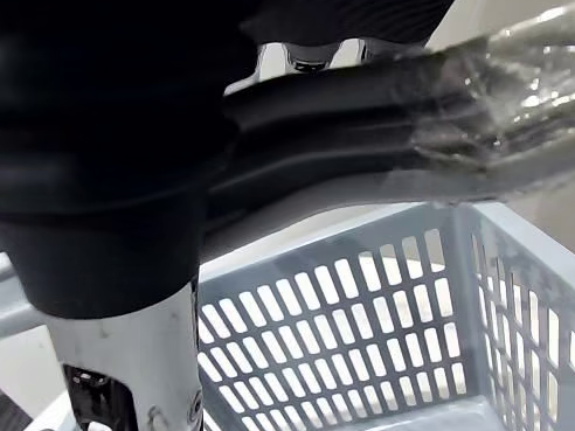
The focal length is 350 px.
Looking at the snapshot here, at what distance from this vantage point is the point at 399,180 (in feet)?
0.245

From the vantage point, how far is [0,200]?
0.048 meters

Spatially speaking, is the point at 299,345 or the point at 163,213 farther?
the point at 299,345

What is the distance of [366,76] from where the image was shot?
66mm

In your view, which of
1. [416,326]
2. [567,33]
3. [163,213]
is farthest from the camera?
[416,326]

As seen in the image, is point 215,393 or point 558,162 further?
point 215,393

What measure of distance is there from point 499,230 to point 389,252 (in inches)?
2.84

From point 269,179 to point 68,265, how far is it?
0.040 metres

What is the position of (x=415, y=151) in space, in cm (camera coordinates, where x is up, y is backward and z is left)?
(1.2, -7.1, -2.4)

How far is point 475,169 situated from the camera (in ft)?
0.245

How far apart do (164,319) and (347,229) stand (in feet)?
0.652

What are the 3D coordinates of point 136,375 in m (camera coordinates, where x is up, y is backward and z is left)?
(-0.033, -0.070, 0.031)

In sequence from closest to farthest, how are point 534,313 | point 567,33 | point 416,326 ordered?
point 567,33, point 534,313, point 416,326

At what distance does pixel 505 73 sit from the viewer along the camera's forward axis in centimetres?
7.8

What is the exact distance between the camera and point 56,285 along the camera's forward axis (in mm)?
57

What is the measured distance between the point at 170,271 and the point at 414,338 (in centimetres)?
27.5

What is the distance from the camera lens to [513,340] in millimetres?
225

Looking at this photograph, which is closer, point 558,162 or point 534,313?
point 558,162

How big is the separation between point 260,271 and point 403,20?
0.210 m

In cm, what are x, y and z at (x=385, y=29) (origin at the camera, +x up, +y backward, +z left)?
(3.8, -7.4, -1.9)

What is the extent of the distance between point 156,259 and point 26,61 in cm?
3.4

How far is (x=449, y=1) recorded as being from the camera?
2.98 inches

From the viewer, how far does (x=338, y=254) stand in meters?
0.258
